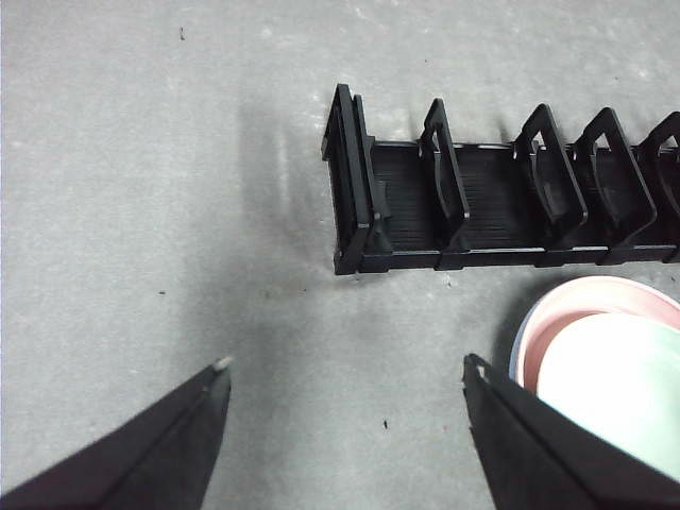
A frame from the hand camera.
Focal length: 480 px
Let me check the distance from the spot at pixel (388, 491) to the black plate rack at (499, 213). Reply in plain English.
It's about 247 mm.
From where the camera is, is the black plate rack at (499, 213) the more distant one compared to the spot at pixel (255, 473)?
yep
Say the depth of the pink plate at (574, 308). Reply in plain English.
Around 393 mm.
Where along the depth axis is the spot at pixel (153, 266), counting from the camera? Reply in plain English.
It's 351 mm away.
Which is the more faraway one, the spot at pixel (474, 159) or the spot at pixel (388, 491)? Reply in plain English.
It's the spot at pixel (474, 159).
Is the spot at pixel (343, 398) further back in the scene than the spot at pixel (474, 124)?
nope
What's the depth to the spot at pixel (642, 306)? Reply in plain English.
Looks like 403 mm.
